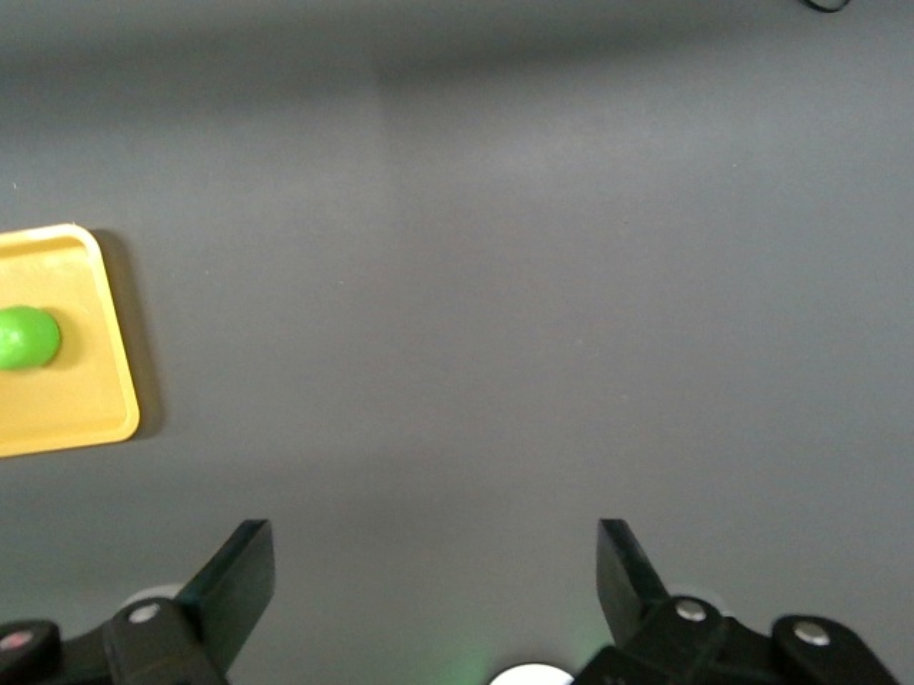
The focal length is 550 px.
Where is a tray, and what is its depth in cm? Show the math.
Position in the image: (77, 400)
Opposite edges: (41, 229), (71, 446)
Size in pixels = √((71 - 41)² + (446 - 229)²) = 219 px
Real size ≈ 26.9 cm
Distance = focal length × real size / size in pixels = 550 × 26.9 / 219 = 67.6 cm
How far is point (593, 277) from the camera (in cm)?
65.0
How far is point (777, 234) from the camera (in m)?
0.632
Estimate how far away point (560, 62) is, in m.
0.615
